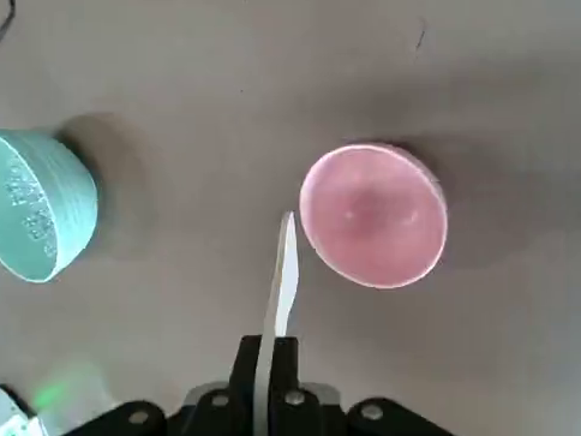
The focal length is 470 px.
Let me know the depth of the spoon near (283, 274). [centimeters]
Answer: About 18.6 centimeters.
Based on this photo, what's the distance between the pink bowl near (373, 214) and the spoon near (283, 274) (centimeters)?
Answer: About 23.4 centimeters.
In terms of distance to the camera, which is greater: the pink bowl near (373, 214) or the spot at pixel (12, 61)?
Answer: The spot at pixel (12, 61).
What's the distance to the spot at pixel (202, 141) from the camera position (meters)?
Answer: About 0.496 meters.
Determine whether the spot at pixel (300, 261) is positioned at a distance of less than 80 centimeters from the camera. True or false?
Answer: True.
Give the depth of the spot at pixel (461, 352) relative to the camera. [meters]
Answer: About 0.429 meters.
